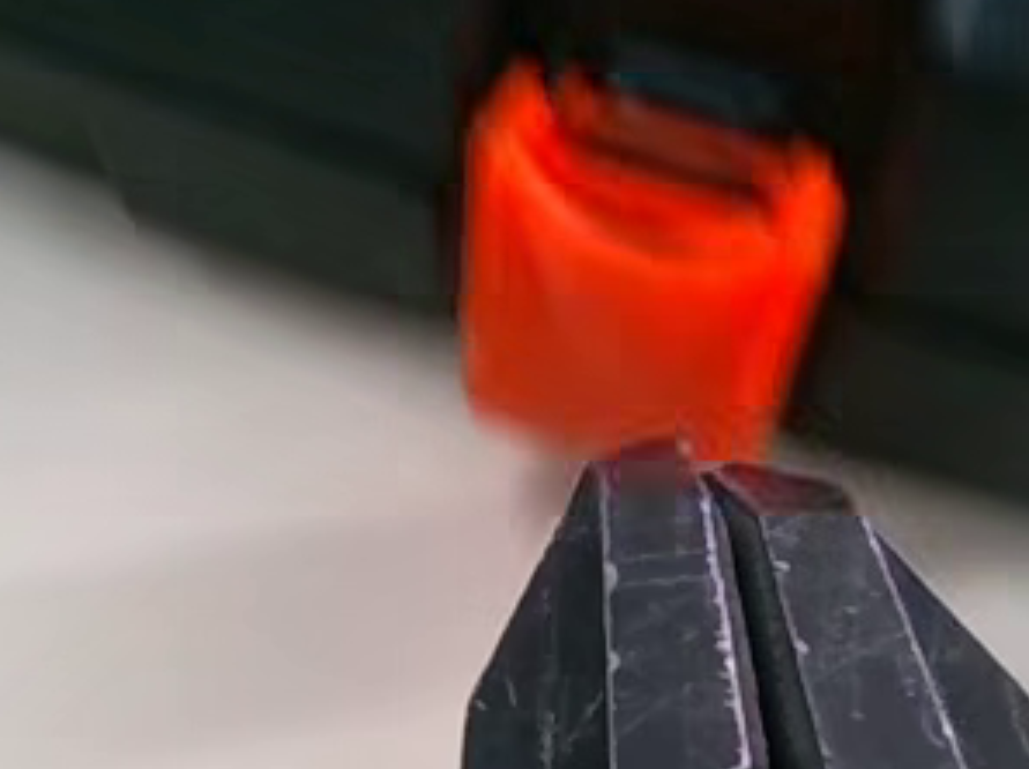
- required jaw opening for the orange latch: 3.1 centimeters
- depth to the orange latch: 11.1 centimeters
